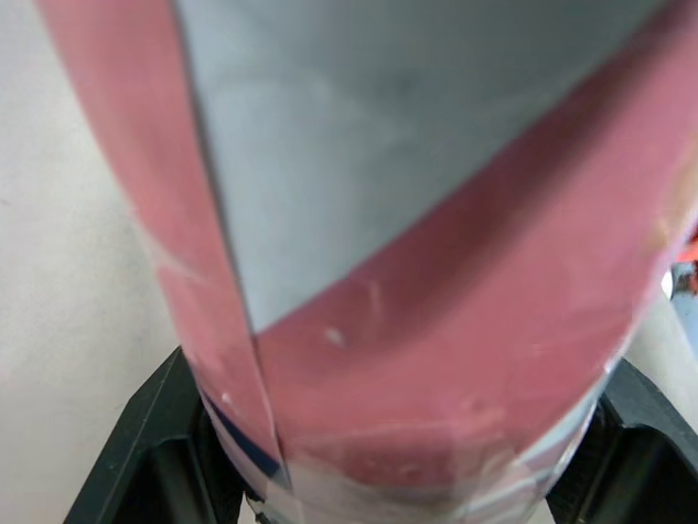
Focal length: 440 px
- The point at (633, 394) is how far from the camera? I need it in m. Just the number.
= 0.065
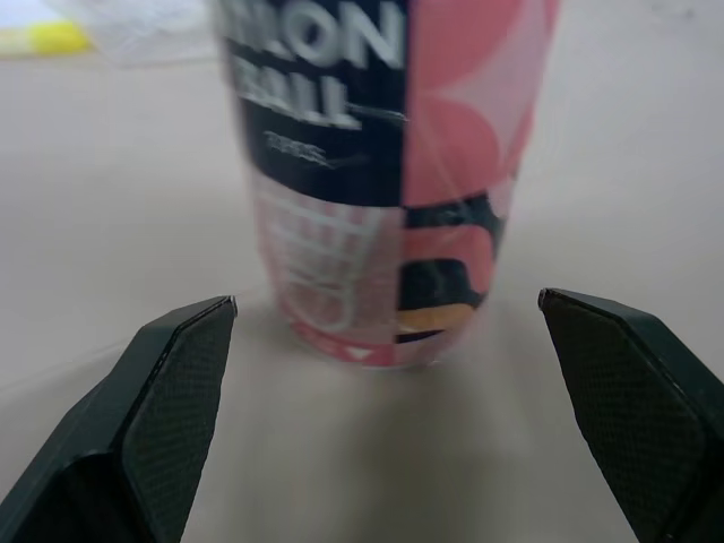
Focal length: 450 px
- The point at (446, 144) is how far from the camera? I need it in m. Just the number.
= 0.077
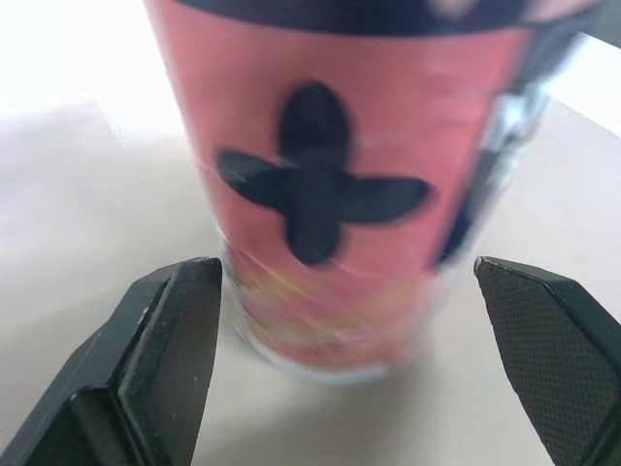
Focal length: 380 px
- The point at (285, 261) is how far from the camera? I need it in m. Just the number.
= 0.066
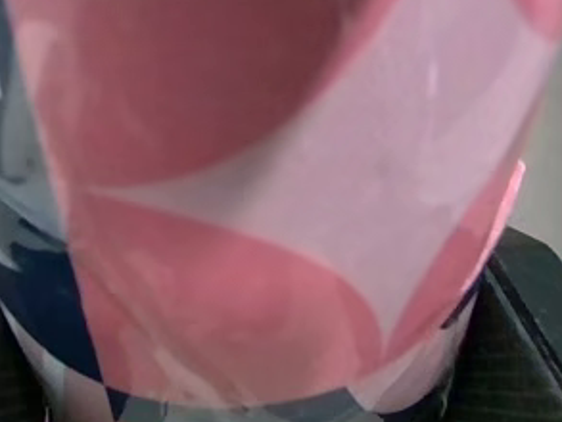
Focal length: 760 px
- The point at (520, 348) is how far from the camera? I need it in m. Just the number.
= 0.069
